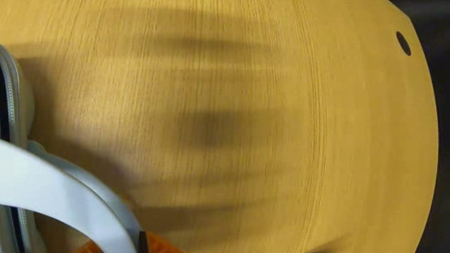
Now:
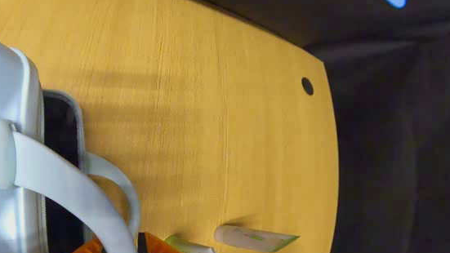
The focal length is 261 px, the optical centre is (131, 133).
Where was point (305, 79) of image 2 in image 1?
[399, 34]
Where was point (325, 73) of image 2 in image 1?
[414, 30]
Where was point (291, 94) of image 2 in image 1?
[385, 54]
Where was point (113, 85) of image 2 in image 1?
[148, 33]
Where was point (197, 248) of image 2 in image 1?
out of view
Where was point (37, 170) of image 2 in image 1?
moved
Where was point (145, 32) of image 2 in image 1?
out of view
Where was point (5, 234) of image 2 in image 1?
moved
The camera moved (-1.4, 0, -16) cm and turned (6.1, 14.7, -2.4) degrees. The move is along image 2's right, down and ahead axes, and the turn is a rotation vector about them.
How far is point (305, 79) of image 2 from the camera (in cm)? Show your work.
In image 1: (399, 34)
Lens distortion: too large to triangulate
Depth ≈ 60.3 cm
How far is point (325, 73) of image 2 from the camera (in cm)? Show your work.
In image 1: (414, 30)
Lens distortion: too large to triangulate
Depth ≈ 66.4 cm
